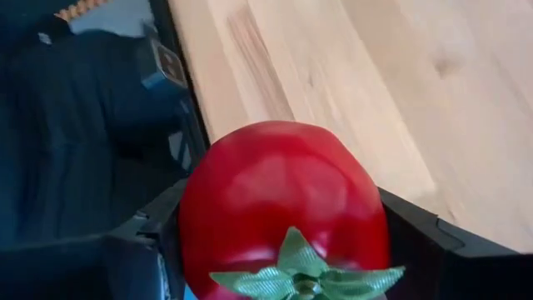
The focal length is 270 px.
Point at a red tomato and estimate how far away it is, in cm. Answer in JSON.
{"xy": [278, 179], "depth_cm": 6.8}
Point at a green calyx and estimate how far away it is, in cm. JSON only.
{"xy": [302, 279], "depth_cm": 6.3}
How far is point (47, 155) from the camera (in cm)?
41.1
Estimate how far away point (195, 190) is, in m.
0.08
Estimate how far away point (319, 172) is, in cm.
7.0
